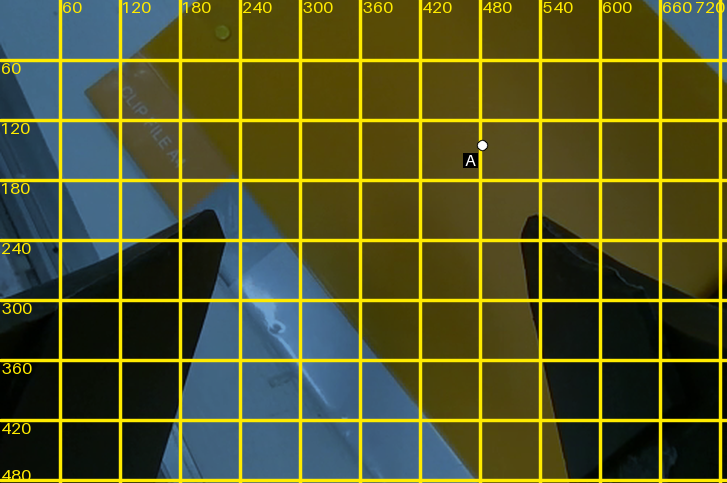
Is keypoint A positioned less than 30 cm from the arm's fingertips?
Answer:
yes
